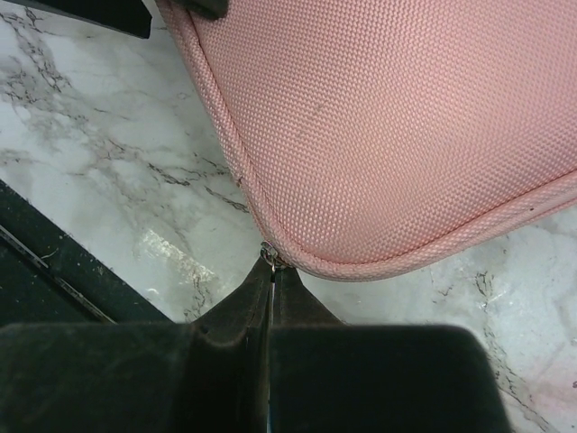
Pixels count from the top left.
Query: How far away does point x=105, y=201 sit from the point where this was shot?
Result: 22.3 cm
Query: Which of these two is further from the camera: point x=333, y=238, point x=399, y=368?
Result: Point x=333, y=238
Query: Does the camera see point x=449, y=321 from a shorter distance than point x=454, y=244? Reply YES or NO.
Result: NO
Query: What depth would a depth sensor at the camera report for point x=411, y=90?
Result: 11.1 cm
Query: What depth would a depth sensor at the camera report for point x=388, y=170?
Result: 11.0 cm
